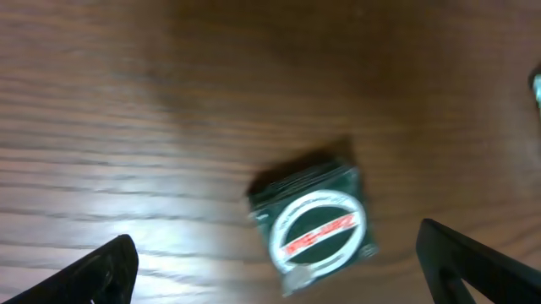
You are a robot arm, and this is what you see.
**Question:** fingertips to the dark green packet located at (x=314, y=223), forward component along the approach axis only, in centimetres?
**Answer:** 5.1 cm

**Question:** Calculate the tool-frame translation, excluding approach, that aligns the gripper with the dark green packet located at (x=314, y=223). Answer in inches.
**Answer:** 1.0 in right / 1.2 in down

